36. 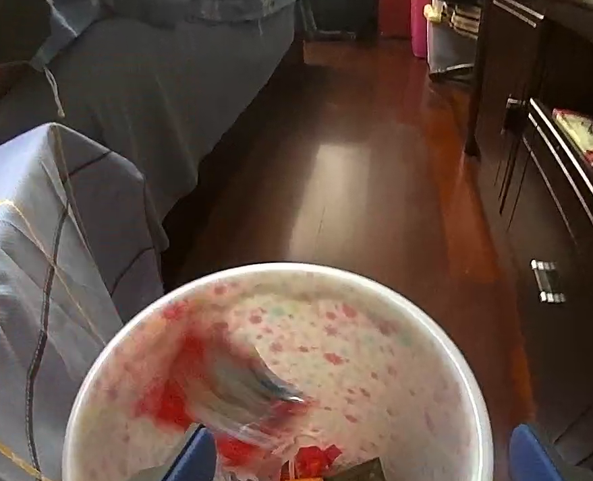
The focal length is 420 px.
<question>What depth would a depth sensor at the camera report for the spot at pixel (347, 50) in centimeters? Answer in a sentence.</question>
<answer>The spot at pixel (347, 50) has a depth from the camera of 219.3 centimeters.</answer>
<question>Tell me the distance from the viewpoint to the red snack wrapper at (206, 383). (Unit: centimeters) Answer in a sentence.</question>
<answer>From where the picture was taken, the red snack wrapper at (206, 383) is about 28.6 centimeters away.</answer>
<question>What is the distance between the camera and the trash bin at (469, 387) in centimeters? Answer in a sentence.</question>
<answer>The trash bin at (469, 387) has a depth from the camera of 17.6 centimeters.</answer>
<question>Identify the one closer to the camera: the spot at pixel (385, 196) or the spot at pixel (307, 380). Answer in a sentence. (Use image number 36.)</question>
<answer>Checking the spot at pixel (385, 196) against the spot at pixel (307, 380), the one with less depth is the spot at pixel (307, 380).</answer>
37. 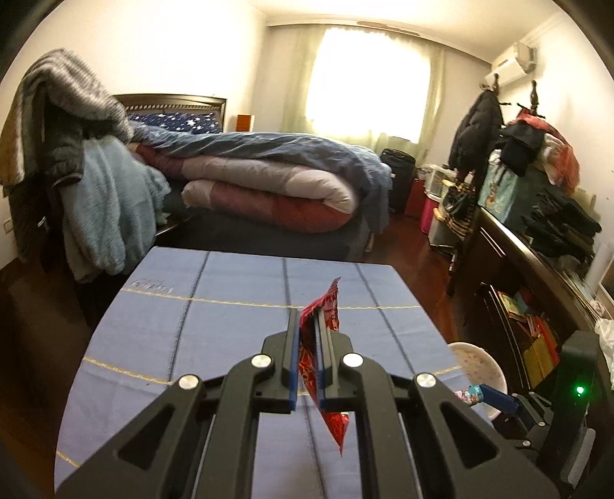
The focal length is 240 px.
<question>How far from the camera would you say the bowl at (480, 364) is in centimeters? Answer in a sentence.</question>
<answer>From the lens, the bowl at (480, 364) is about 43.1 centimeters away.</answer>
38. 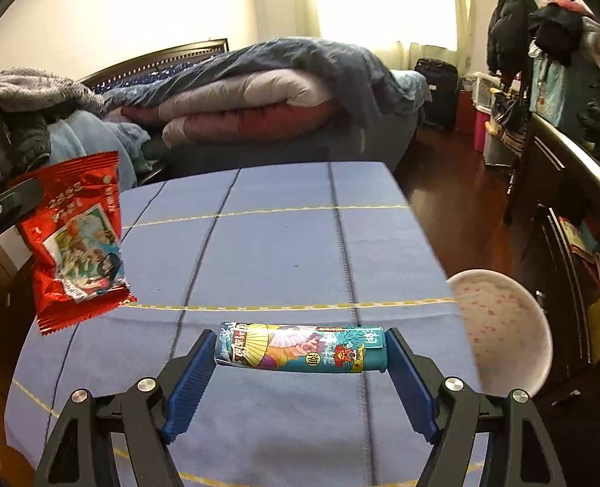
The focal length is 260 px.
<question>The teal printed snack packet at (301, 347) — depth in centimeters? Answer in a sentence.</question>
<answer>Seen from the camera, the teal printed snack packet at (301, 347) lies at a depth of 10.2 centimeters.</answer>
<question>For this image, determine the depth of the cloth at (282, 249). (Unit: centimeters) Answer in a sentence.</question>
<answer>Relative to the camera, the cloth at (282, 249) sits at a depth of 28.8 centimeters.</answer>
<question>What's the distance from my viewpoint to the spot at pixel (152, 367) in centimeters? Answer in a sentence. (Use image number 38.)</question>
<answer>Along the camera's viewing axis, the spot at pixel (152, 367) is 18.5 centimeters out.</answer>
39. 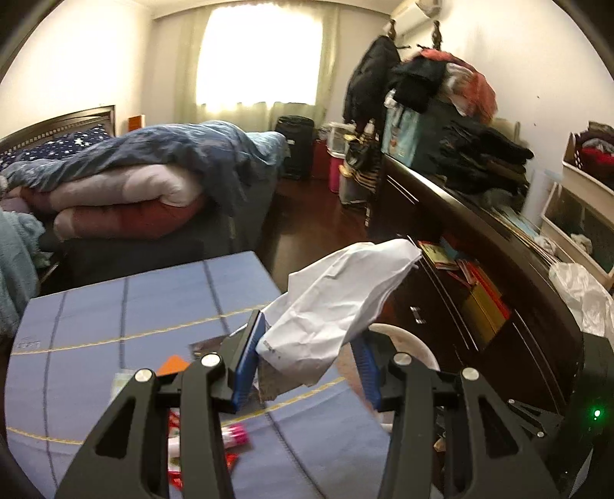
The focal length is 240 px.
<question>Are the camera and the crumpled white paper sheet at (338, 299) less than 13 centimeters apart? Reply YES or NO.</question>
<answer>YES</answer>
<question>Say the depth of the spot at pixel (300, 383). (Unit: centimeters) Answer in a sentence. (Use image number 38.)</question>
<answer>The camera is separated from the spot at pixel (300, 383) by 17.4 centimeters.</answer>
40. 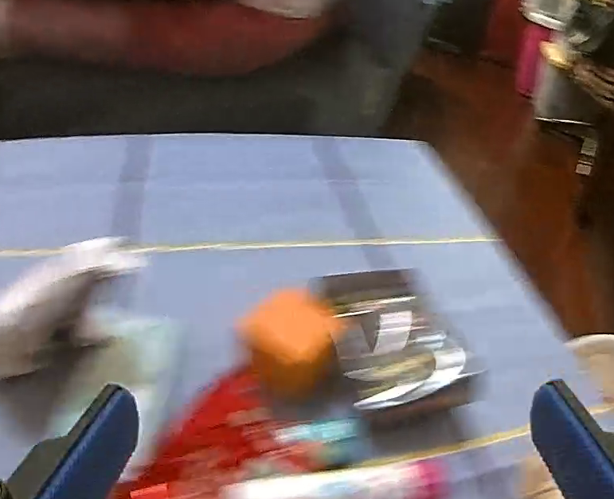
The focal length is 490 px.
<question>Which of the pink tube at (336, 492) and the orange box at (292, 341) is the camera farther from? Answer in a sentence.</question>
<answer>Looking at the pink tube at (336, 492) and the orange box at (292, 341), the one further back is the orange box.</answer>
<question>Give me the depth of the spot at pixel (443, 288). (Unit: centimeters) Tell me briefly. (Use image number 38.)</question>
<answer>The depth of the spot at pixel (443, 288) is 22.6 centimeters.</answer>
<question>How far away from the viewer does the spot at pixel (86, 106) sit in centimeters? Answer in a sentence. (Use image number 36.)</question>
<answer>From the lens, the spot at pixel (86, 106) is about 52.1 centimeters away.</answer>
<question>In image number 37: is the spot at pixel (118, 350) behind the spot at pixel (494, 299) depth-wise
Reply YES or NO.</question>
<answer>NO</answer>
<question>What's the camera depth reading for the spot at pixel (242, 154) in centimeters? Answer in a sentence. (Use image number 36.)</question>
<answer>The spot at pixel (242, 154) lies at roughly 130.1 centimeters from the camera.</answer>
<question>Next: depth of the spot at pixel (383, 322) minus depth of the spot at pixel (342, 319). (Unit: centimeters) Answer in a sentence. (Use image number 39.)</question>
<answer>The distance from the camera to the spot at pixel (383, 322) minus the distance to the spot at pixel (342, 319) comes out to 92.0 centimeters.</answer>
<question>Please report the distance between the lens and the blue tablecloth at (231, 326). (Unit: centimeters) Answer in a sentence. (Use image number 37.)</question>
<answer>Looking through the camera, the blue tablecloth at (231, 326) is about 32.1 centimeters away.</answer>
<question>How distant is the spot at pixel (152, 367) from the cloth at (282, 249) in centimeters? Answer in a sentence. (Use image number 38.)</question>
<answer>The 3D distance between the cloth at (282, 249) and the spot at pixel (152, 367) comes to 18.6 centimeters.</answer>
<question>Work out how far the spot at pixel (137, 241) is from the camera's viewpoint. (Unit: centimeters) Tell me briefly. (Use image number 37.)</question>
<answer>The spot at pixel (137, 241) sits 50.4 centimeters from the camera.</answer>
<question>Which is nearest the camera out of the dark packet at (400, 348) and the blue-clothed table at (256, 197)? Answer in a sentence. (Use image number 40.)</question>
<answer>Comparing the dark packet at (400, 348) and the blue-clothed table at (256, 197), the smaller distance from the camera belongs to the dark packet.</answer>
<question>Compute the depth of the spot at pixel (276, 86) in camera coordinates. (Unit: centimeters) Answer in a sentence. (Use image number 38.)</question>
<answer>From the look of it, the spot at pixel (276, 86) is 44.5 centimeters from the camera.</answer>
